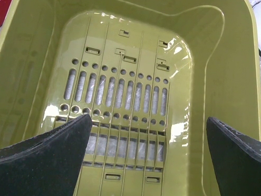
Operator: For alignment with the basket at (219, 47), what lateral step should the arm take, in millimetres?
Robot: Right 109 millimetres.
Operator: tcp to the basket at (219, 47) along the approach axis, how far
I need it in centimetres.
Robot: 19.6 centimetres.
